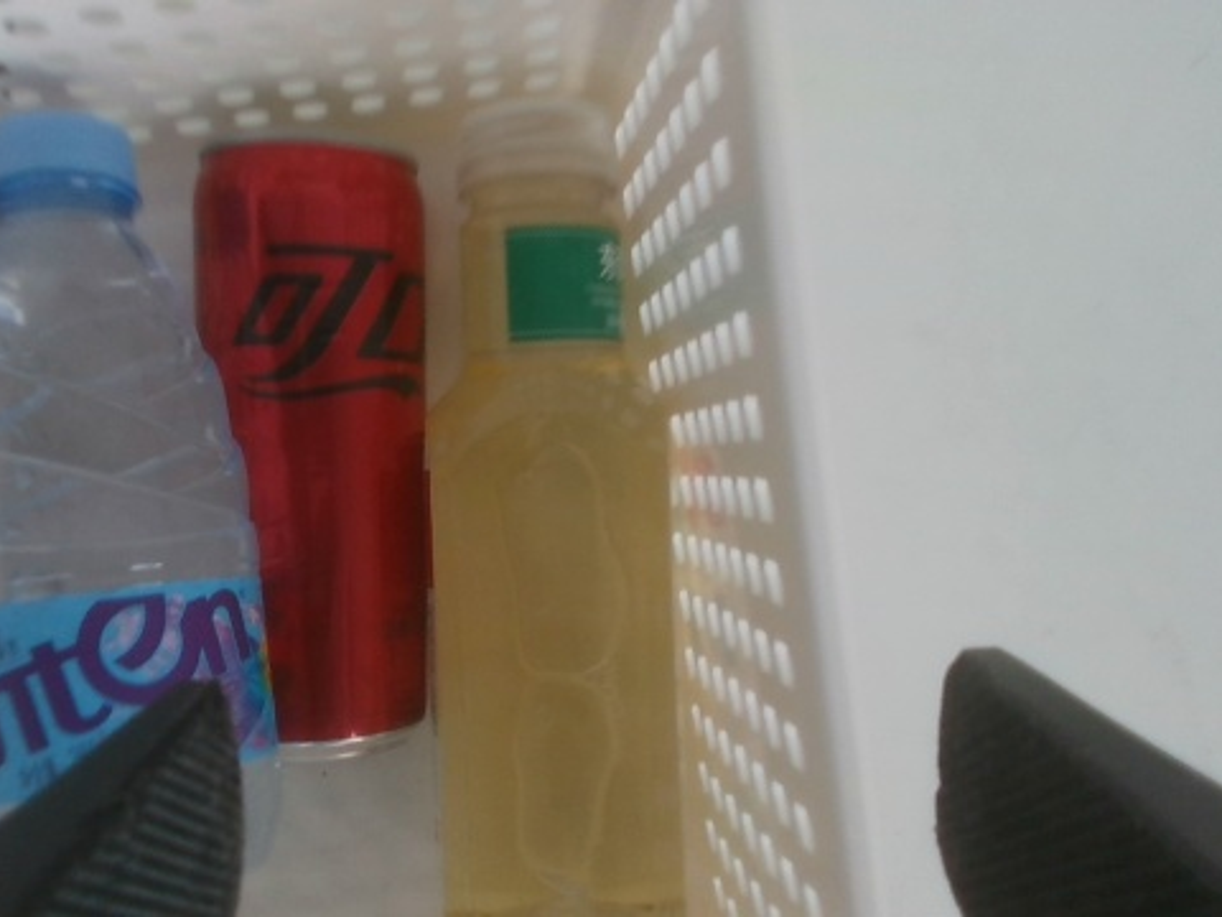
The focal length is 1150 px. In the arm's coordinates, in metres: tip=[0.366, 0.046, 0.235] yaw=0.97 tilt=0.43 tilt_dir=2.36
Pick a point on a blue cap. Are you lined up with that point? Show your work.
Blue cap: pixel (42, 143)
Spot straight below the gripper: (534, 635)
Error right in the picture ≈ -0.102 m
Error up in the picture ≈ 0.108 m
Picture right, in the arm's axes = (cos(yaw), sin(yaw)) = (cos(0.97), sin(0.97)) = (0.565, 0.825)
Picture up, in the arm's axes = (-sin(yaw), cos(yaw)) = (-0.825, 0.565)
Move = error right × picture right + error up × picture up = -0.102 × (0.565, 0.825) + 0.108 × (-0.825, 0.565) = (-0.147, -0.023) m
New position = tip + move = (0.366, 0.046) + (-0.147, -0.023) = (0.219, 0.023) m
Length of the move = √((-0.147)² + (-0.023)²) = 0.149 m
Lined up (within 0.02 m)? 0.149 ≥ 0.02, so no
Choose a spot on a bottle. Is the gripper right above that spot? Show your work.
Bottle: pixel (546, 434)
Spot straight below the gripper: (534, 635)
Error right in the picture ≈ 0.003 m
Error up in the picture ≈ 0.045 m
Picture right, in the arm's axes = (cos(yaw), sin(yaw)) = (cos(0.97), sin(0.97)) = (0.565, 0.825)
Picture up, in the arm's axes = (-sin(yaw), cos(yaw)) = (-0.825, 0.565)
Move = error right × picture right + error up × picture up = 0.003 × (0.565, 0.825) + 0.045 × (-0.825, 0.565) = (-0.035, 0.028) m
New position = tip + move = (0.366, 0.046) + (-0.035, 0.028) = (0.331, 0.074) m
Length of the move = √((-0.035)² + 0.028²) = 0.045 m
Lined up (within 0.02 m)? 0.045 ≥ 0.02, so no
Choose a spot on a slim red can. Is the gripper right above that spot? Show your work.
Slim red can: pixel (309, 230)
Spot straight below the gripper: (534, 635)
Error right in the picture ≈ -0.048 m
Error up in the picture ≈ 0.093 m
Picture right, in the arm's axes = (cos(yaw), sin(yaw)) = (cos(0.97), sin(0.97)) = (0.565, 0.825)
Picture up, in the arm's axes = (-sin(yaw), cos(yaw)) = (-0.825, 0.565)
Move = error right × picture right + error up × picture up = -0.048 × (0.565, 0.825) + 0.093 × (-0.825, 0.565) = (-0.104, 0.013) m
New position = tip + move = (0.366, 0.046) + (-0.104, 0.013) = (0.262, 0.059) m
Length of the move = √((-0.104)² + 0.013²) = 0.105 m
Lined up (within 0.02 m)? 0.105 ≥ 0.02, so no
